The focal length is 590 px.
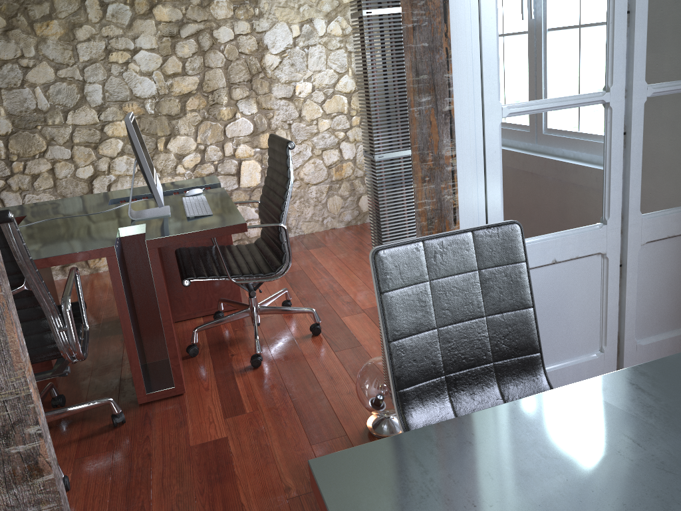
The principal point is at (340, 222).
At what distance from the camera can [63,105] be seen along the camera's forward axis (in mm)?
4115

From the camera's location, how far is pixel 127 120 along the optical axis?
2.53 metres

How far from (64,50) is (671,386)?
4109mm

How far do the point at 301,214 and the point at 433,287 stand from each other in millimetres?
3372

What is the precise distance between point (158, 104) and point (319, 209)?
1.49m

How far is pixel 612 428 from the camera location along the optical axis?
111cm

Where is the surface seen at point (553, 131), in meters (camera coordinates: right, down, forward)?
(0.69, -0.29, 1.90)

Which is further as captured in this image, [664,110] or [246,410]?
[246,410]

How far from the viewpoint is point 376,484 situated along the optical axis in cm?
102

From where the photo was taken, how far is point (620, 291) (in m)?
2.16

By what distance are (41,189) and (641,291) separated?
3.85 meters

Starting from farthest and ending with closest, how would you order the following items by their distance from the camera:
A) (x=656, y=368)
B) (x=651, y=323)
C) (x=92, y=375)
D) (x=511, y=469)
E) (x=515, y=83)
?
(x=92, y=375) > (x=651, y=323) > (x=515, y=83) > (x=656, y=368) > (x=511, y=469)

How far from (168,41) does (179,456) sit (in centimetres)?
303

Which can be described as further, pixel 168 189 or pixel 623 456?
pixel 168 189

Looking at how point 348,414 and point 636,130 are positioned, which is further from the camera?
point 348,414

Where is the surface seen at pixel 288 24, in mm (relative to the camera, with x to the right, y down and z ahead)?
(-389, -1489, 4440)

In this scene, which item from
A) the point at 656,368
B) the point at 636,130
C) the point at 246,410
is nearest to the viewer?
the point at 656,368

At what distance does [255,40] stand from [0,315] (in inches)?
128

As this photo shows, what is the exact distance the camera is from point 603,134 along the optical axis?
196 cm

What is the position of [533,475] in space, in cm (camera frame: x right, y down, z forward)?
(33, 43, 101)

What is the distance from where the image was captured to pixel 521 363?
1.55 metres

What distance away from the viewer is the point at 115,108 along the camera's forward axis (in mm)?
4212

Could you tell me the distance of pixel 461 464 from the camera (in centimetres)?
105
